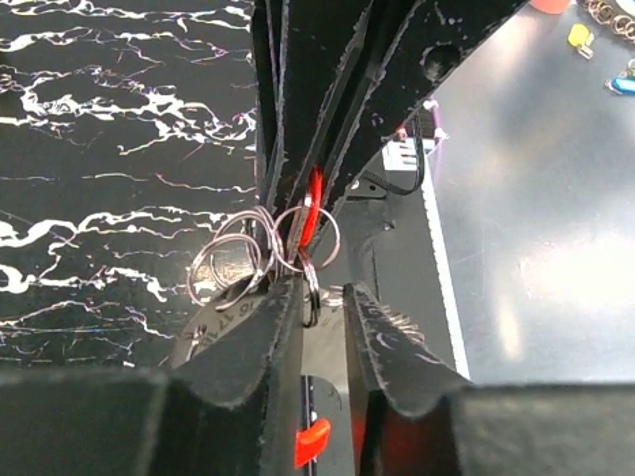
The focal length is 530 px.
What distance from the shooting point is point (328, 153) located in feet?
0.450

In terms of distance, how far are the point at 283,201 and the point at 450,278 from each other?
352mm

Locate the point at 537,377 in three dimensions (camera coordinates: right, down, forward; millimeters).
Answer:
(183, 116, 437)

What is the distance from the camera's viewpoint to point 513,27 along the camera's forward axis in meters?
0.675

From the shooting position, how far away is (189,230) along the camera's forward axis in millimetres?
452

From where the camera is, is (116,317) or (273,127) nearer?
(273,127)

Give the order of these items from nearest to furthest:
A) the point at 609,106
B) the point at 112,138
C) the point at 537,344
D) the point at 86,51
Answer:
1. the point at 537,344
2. the point at 112,138
3. the point at 86,51
4. the point at 609,106

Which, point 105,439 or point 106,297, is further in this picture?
point 106,297

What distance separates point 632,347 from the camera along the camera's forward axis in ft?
1.518

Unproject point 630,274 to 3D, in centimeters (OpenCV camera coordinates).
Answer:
(30.4, 3.5, 50.4)

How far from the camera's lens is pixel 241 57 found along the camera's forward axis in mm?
566

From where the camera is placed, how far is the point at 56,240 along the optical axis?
428 mm

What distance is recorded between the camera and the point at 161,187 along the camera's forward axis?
1.540 ft

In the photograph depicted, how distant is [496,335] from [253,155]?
273mm

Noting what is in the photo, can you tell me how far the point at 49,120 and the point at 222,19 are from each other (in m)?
0.222

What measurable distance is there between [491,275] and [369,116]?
38.7cm

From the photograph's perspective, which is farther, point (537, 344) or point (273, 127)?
point (537, 344)

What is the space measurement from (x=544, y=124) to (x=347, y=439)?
0.418 meters

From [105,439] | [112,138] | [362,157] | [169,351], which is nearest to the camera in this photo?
[105,439]

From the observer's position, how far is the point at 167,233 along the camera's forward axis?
44.7 cm

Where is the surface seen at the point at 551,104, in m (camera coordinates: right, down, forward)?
(0.276, -0.158, 0.611)

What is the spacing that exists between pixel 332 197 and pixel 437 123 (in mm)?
448

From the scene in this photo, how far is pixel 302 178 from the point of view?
0.137 m
